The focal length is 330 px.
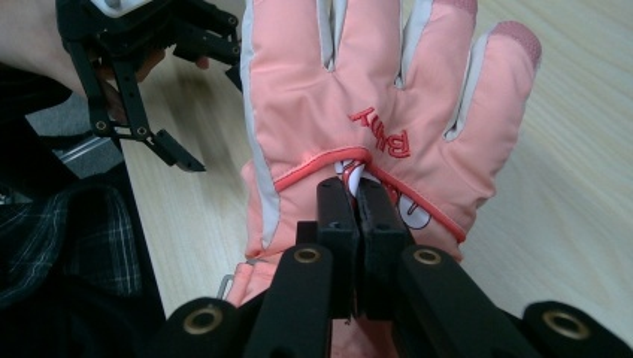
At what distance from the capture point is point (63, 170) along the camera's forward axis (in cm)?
44.8

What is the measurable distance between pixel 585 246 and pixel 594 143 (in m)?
0.07

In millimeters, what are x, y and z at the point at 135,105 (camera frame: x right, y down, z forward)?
(-117, -48, 208)

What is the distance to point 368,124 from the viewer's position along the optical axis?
0.10 m

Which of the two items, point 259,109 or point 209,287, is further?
point 209,287

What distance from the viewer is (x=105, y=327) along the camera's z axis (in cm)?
29.4

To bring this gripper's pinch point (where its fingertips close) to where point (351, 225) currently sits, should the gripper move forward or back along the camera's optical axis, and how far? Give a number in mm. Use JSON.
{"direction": "back", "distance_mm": 36}

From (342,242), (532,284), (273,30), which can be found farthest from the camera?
(532,284)

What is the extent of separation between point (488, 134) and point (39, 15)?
253mm

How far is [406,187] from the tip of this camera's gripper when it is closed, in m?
0.02

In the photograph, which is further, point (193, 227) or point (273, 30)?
point (193, 227)

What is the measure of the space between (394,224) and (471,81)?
68 mm

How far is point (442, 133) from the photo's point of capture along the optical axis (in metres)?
0.11

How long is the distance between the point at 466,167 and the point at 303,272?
7.5 centimetres

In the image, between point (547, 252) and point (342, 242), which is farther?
point (547, 252)

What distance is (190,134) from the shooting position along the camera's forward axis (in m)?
0.29

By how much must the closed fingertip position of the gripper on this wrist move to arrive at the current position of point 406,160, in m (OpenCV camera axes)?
(0.023, -0.013, 0.001)

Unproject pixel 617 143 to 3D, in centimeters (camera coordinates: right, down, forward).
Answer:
(19.7, -2.3, 21.1)

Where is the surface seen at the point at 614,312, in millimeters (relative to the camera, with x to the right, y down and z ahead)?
(161, 72, 175)

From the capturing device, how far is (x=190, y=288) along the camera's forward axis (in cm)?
22.7

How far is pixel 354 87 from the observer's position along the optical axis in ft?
0.35

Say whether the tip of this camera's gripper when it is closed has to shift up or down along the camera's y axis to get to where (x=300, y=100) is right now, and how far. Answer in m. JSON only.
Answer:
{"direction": "up", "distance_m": 0.032}

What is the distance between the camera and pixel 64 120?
44.52 inches

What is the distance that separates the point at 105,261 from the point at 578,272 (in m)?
0.38

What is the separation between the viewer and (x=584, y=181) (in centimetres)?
20.6

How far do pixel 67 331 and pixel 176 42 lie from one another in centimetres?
26.2

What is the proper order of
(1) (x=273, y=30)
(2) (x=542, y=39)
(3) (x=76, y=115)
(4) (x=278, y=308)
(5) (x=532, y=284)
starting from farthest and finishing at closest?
(3) (x=76, y=115) > (2) (x=542, y=39) > (5) (x=532, y=284) > (1) (x=273, y=30) > (4) (x=278, y=308)
